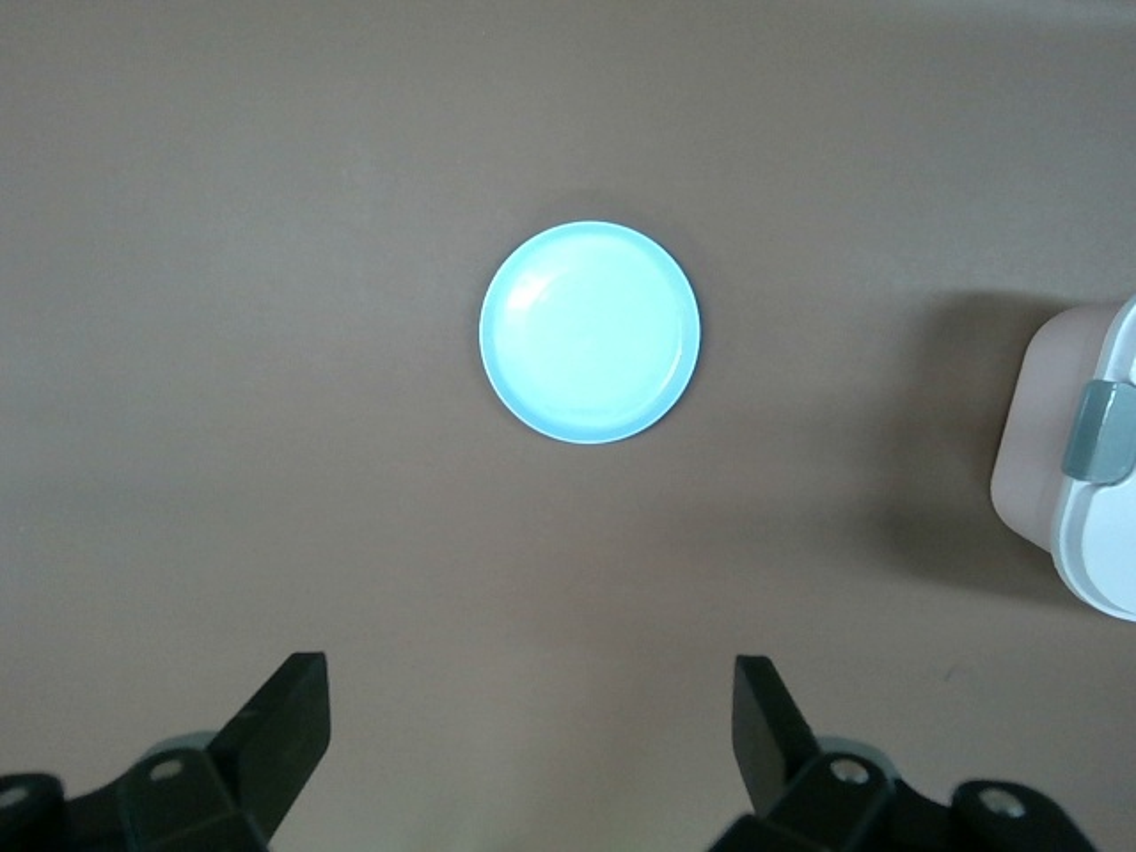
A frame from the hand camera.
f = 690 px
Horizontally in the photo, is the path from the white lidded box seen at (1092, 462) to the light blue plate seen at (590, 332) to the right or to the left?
left
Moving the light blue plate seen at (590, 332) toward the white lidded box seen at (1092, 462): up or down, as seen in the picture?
down
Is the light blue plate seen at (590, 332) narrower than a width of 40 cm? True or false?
true
